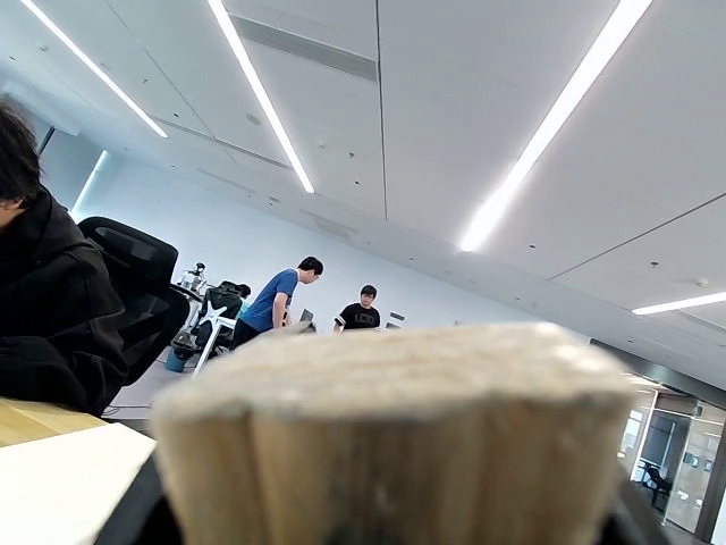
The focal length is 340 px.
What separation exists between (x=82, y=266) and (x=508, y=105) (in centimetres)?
207.6

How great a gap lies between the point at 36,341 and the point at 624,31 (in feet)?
6.980

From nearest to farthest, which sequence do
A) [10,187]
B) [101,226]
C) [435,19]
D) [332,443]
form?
1. [332,443]
2. [10,187]
3. [101,226]
4. [435,19]

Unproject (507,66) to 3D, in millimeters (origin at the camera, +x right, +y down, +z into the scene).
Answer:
(662, -1154, 1714)

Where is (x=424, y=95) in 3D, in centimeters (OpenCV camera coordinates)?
(30.4, -122.1, 207.7)

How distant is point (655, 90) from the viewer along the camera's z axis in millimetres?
1548

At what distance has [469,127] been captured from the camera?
7.158 ft

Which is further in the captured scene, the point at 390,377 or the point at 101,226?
the point at 101,226

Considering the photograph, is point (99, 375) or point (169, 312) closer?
point (99, 375)

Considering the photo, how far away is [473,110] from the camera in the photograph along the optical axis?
6.706 ft

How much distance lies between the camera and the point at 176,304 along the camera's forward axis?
1.087 meters

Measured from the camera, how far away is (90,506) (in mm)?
400

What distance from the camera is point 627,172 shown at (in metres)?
2.040

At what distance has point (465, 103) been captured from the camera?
6.630 feet

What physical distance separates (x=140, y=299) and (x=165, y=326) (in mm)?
107

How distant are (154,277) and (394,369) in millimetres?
1211

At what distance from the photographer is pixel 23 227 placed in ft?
2.200

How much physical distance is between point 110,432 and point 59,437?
3.21 inches

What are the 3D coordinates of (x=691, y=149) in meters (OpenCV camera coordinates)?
(1.616, -0.762, 1.735)

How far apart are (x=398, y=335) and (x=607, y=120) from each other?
7.519 ft

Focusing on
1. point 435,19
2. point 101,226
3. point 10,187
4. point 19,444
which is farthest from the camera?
point 435,19

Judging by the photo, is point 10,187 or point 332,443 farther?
point 10,187

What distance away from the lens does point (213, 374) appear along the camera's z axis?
0.062 m
